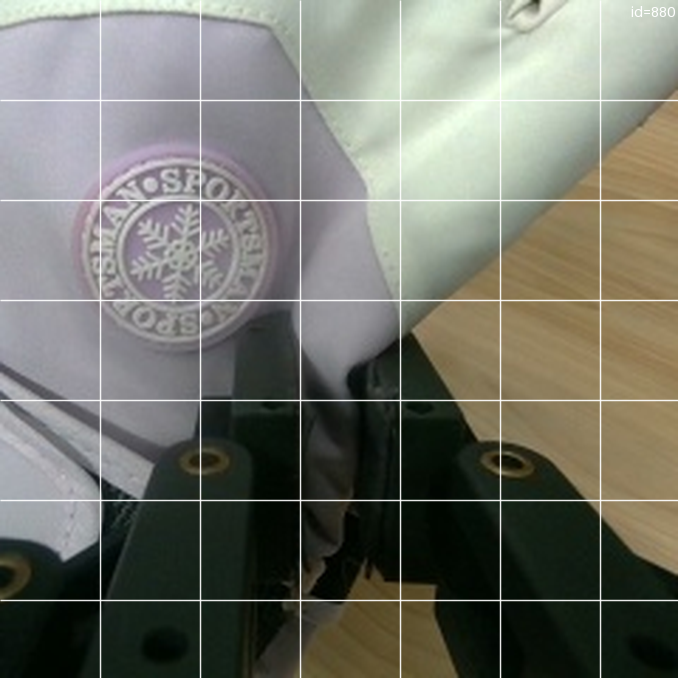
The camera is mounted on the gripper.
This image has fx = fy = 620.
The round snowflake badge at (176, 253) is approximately 2.7 cm in width.
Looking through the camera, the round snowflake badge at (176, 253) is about 8.8 cm away.
